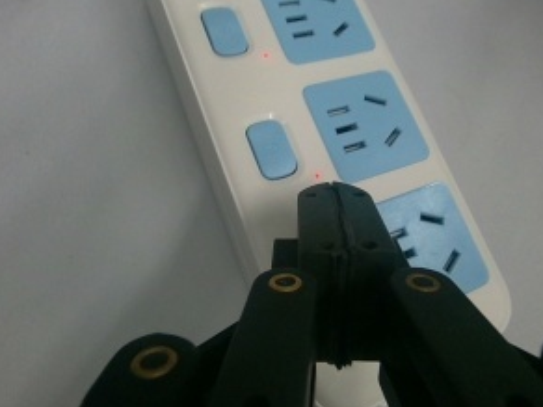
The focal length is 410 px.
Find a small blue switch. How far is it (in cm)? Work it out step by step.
Position in the image: (270, 147)
Opposite edges: (260, 121), (282, 176)
Size in pixels = sqrt((282 - 260)**2 + (176 - 121)**2) = 59 px
True size ~ 1.8 cm
Depth = focal length * true size / size in pixels = 410 * 1.8 / 59 = 12.5 cm
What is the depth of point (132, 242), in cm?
12.7
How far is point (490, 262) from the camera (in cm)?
12.4
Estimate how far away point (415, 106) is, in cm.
13.7
